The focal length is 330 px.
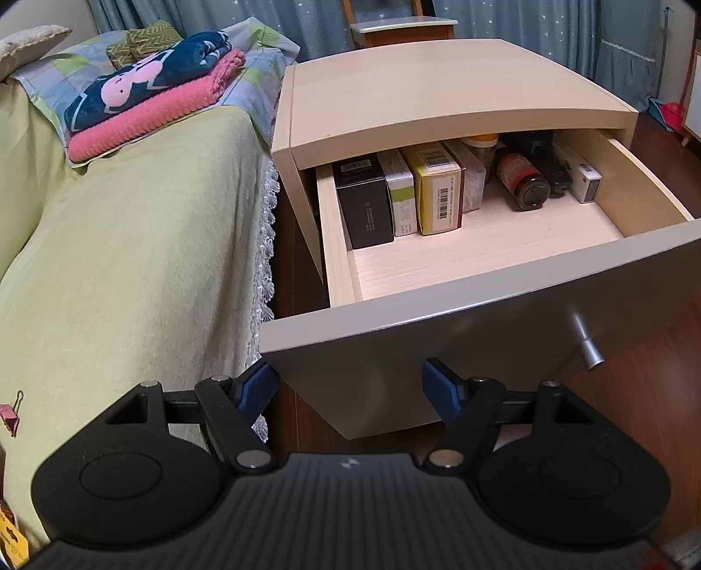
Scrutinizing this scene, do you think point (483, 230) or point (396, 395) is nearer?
point (396, 395)

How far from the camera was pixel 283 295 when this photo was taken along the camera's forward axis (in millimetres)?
773

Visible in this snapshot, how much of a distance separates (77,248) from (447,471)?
524 millimetres

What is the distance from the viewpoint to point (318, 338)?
4.57 inches

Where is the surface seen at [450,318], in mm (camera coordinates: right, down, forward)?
(34, 8, 114)

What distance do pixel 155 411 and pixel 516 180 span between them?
344 mm

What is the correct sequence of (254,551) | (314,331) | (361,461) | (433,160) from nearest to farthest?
(254,551), (361,461), (314,331), (433,160)

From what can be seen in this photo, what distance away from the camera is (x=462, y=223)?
12.22 inches

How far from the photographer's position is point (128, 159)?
20.56 inches

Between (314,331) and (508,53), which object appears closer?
(314,331)

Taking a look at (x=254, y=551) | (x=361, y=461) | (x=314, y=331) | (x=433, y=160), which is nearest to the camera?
(x=254, y=551)

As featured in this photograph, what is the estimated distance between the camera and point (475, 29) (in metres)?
1.148

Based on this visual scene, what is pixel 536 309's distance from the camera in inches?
4.61

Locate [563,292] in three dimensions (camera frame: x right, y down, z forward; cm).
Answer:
(8.1, -0.1, 11.2)

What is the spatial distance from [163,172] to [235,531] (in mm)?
531

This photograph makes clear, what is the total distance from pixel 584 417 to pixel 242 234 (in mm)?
582

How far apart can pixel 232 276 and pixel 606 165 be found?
1.688 feet

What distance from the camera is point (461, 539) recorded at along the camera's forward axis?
41mm

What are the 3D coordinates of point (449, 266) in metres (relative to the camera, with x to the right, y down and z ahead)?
(0.084, -0.026, 0.285)

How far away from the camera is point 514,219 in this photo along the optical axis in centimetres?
30.5

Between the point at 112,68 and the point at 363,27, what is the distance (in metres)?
0.956

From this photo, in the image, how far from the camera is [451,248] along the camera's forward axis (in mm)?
296

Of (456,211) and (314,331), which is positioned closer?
(314,331)
